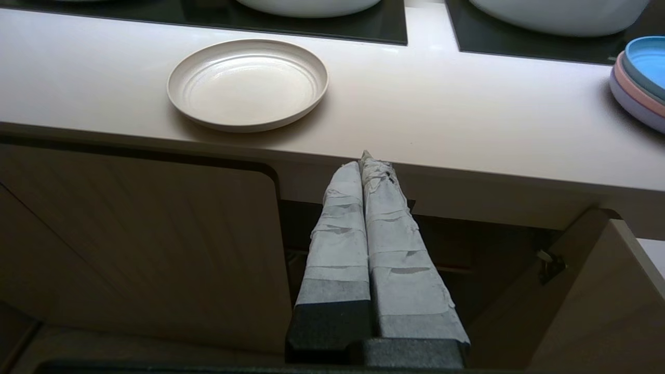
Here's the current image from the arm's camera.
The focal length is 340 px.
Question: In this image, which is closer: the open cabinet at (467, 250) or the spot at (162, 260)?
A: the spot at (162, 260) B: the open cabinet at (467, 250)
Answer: A

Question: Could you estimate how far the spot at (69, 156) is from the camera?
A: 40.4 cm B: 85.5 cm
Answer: A

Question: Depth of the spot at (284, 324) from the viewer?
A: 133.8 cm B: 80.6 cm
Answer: B

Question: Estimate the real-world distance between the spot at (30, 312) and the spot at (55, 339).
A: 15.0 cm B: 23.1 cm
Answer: A

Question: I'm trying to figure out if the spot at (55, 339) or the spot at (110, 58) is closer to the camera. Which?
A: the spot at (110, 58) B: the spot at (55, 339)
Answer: A

